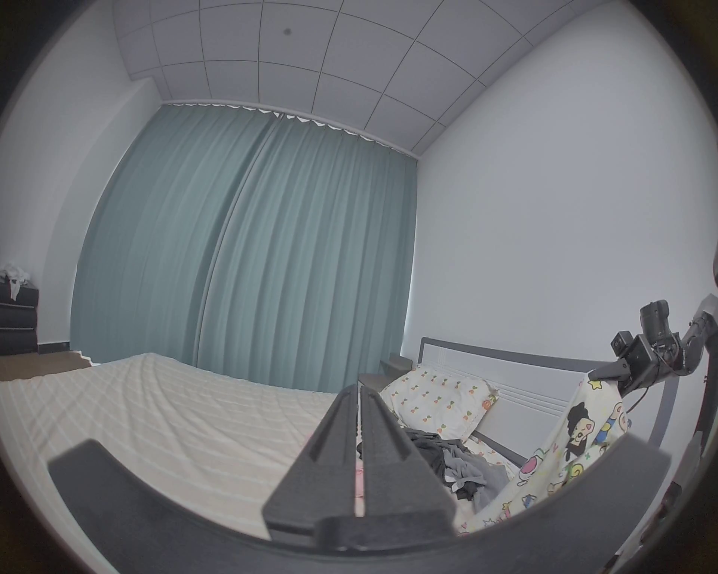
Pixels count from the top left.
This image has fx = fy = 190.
how far away is the spot at <292, 124> from the spot at <412, 115>
[A] 1.25 m
[B] 0.74 m
[C] 0.26 m
[D] 0.44 m
[A] 1.25 m
What's the camera depth reading for the spot at <386, 379>?
[A] 1.59 m
[B] 6.90 m
[C] 3.32 m
[A] 1.59 m
How far away from the viewer does the spot at <272, 183> sit?
[A] 0.75 m
[B] 1.49 m
[B] 1.49 m
How far from the camera would you say the spot at <412, 115> is?
[A] 0.78 m
[B] 0.40 m
[C] 1.51 m
[C] 1.51 m
Please report the distance between the lens and the spot at <196, 400>.
[A] 1.32 m
[B] 0.65 m
[C] 2.68 m
[D] 5.43 m
[B] 0.65 m
